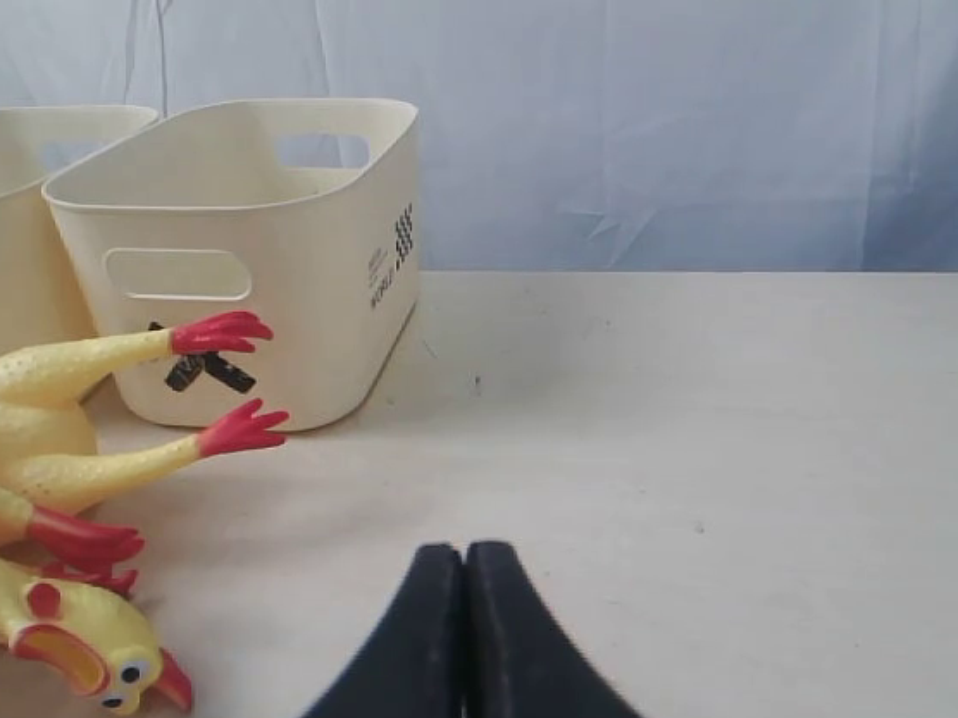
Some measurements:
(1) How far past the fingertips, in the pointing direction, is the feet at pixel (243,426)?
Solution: 26.8 cm
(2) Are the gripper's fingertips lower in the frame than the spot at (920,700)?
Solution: no
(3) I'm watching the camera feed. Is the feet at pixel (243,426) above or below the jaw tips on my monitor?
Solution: above
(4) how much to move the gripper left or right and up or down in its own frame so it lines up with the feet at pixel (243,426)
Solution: 10.1 cm left / 9.0 cm down
